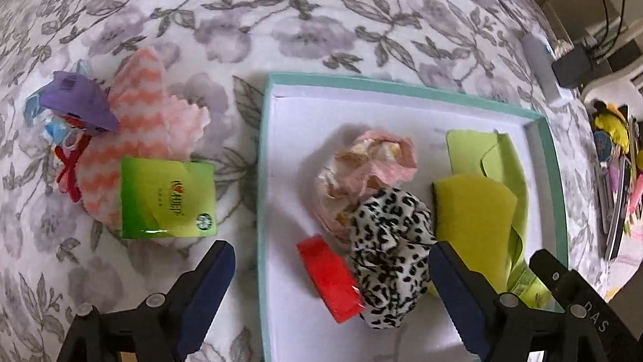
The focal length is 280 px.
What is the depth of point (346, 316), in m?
0.130
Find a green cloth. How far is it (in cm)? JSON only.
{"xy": [496, 153], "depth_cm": 23.7}
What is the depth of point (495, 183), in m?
0.190
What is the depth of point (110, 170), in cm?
14.0
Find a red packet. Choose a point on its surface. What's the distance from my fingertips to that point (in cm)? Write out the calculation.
Where the fingertips would meet: at (329, 241), depth ≈ 13.1 cm
Red packet: at (331, 277), depth ≈ 13.2 cm
Ahead = object depth - fingertip depth = 13.2 - 13.1 = 0.1 cm
Right of the fingertips ≈ 0.1 cm
Down from the fingertips ≈ 2.0 cm
Straight-line distance = √(ahead² + right² + down²) = √(0.1² + 0.1² + 2.0²) = 2.0 cm
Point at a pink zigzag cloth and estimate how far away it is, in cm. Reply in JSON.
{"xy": [147, 113], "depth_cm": 15.2}
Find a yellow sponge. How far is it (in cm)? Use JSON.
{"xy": [475, 217], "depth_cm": 18.0}
